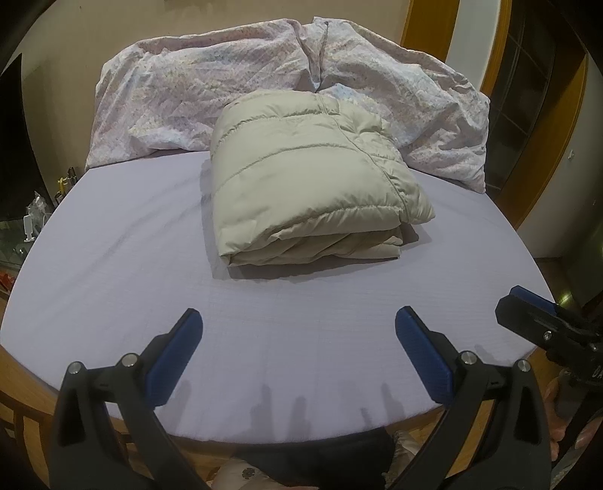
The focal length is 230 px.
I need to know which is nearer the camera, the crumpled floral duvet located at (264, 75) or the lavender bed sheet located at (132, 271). the lavender bed sheet
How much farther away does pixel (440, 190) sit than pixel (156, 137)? 10.7 cm
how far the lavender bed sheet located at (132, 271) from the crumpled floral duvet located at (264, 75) 45.8 cm
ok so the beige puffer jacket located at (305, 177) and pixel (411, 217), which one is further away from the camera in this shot pixel (411, 217)
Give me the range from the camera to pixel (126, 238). 26.3 cm
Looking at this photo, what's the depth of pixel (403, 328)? 10.0 cm
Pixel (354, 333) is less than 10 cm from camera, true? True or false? false
